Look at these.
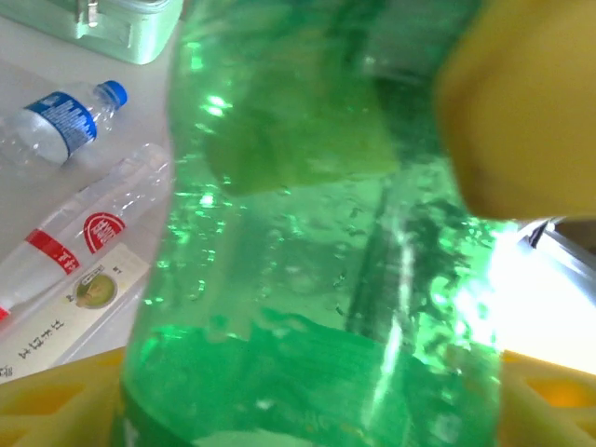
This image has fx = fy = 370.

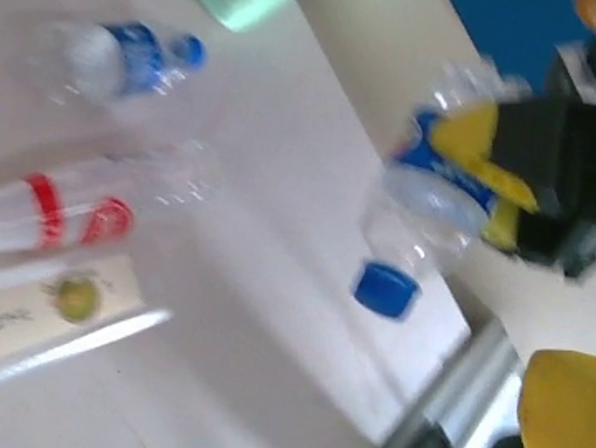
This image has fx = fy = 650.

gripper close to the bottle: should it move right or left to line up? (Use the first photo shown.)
Left.

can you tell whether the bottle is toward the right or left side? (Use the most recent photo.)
Left.

